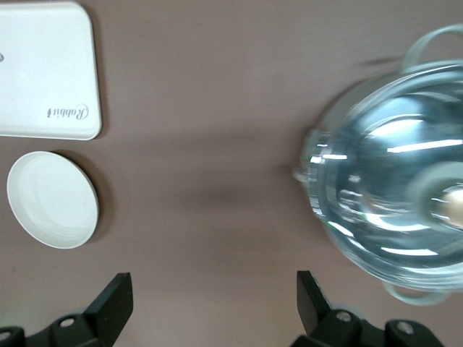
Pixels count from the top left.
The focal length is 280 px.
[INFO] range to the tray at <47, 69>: 19 inches
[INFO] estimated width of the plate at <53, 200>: 8 inches
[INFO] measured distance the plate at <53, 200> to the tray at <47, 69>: 10 inches
